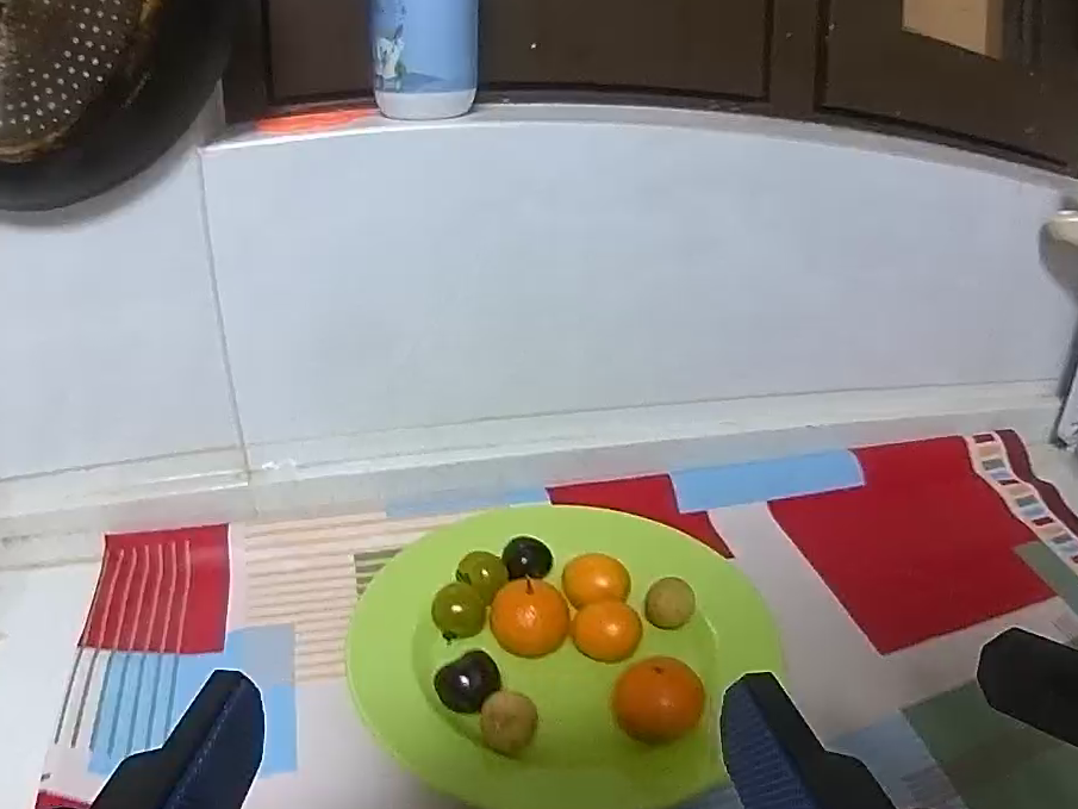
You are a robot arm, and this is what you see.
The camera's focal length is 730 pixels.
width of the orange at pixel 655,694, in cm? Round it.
around 4cm
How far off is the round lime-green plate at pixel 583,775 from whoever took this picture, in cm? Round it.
around 30cm
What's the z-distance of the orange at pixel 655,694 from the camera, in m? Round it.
around 0.30m
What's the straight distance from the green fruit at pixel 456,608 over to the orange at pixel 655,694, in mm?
around 115mm
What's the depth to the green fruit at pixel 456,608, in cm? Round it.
around 37cm
